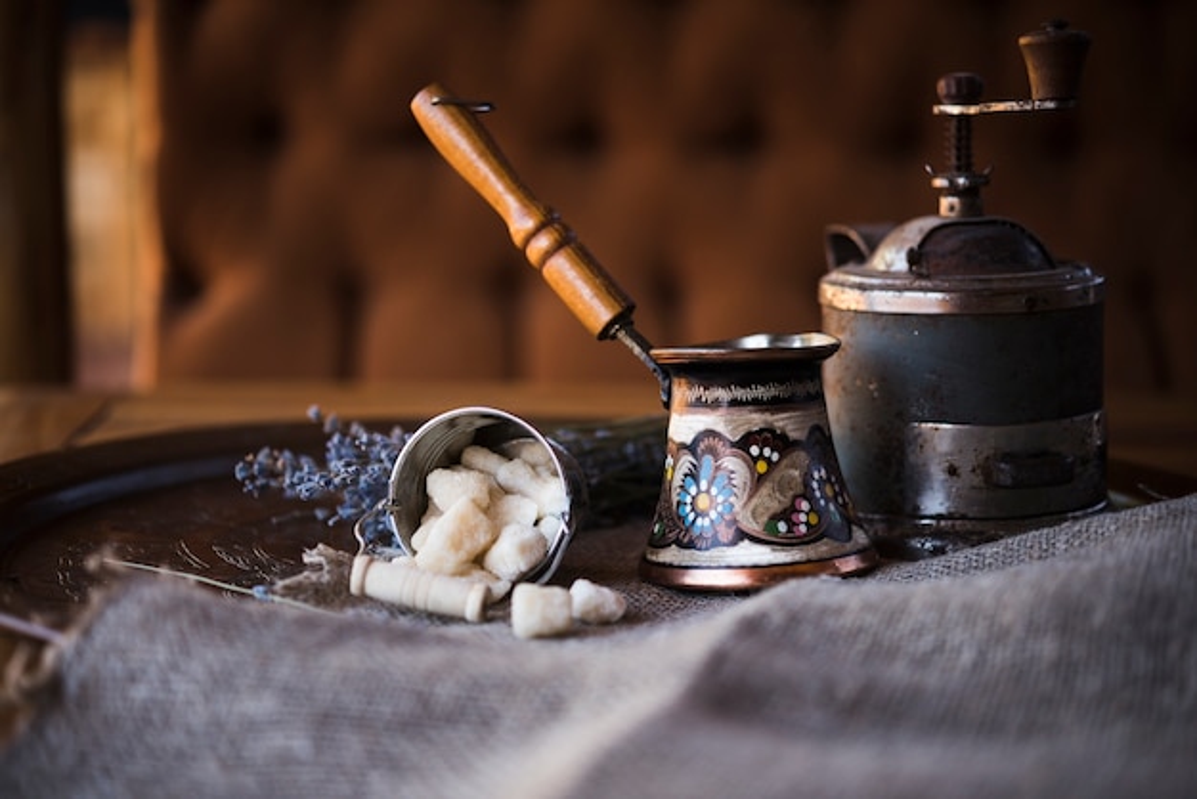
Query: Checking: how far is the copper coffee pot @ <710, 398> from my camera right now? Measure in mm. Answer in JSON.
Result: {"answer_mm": 869}
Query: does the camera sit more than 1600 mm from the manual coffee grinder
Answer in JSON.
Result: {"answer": false}
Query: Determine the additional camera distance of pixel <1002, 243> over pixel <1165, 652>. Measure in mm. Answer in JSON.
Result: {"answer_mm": 183}
